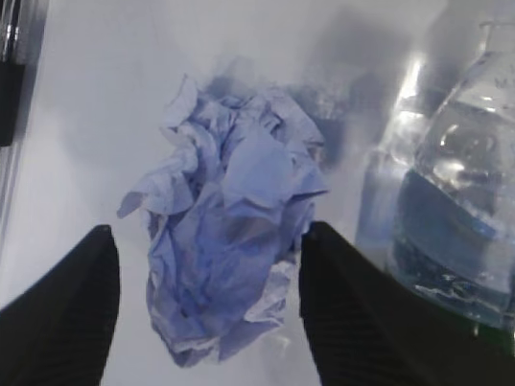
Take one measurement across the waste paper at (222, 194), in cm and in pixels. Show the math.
True size ≈ 9.1 cm
Edge pixels: (170, 356), (257, 90)
Size in pixels = √((257 - 170)² + (356 - 90)²) = 280 px
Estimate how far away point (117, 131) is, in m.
0.17
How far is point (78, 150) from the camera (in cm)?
17.5
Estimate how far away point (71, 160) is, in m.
0.18
